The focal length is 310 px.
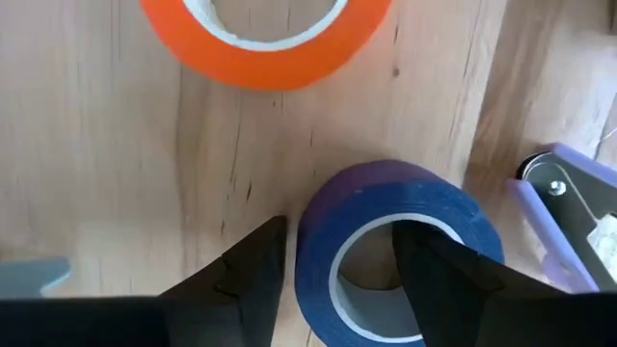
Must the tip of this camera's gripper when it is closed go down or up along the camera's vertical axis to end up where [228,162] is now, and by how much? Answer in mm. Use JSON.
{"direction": "up", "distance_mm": 23}

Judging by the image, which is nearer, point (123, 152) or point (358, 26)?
point (358, 26)

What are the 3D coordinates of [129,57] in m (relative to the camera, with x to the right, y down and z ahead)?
(-0.057, -0.036, 0.096)

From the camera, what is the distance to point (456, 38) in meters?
0.10

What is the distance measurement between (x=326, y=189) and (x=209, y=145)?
0.04m

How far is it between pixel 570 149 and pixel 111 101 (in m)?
0.15

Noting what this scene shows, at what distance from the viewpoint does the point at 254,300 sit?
68 mm

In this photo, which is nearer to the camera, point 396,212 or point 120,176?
point 396,212

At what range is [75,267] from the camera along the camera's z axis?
112mm

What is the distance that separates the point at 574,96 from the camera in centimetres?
10.5

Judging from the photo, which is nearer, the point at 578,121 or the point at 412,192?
the point at 412,192

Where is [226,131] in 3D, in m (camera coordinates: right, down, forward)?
(-0.029, -0.014, 0.103)

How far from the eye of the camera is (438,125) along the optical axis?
10.6 cm

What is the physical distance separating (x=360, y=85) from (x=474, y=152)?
0.05m

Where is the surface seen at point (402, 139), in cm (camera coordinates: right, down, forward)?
(3.0, -1.2, 10.6)

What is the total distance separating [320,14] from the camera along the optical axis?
0.314ft

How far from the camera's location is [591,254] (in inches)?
4.00

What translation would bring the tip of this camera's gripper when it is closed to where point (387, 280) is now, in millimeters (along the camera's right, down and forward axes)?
(17, 21, 8)

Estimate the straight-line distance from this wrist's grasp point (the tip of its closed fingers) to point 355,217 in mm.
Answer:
26

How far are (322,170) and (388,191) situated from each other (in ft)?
0.10

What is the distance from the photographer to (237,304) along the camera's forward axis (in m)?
0.06

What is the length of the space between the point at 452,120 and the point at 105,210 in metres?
0.12

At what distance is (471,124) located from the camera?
0.11 metres

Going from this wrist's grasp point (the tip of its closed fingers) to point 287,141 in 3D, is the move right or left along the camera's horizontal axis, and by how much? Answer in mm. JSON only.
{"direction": "left", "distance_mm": 19}

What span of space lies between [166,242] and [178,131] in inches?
1.58
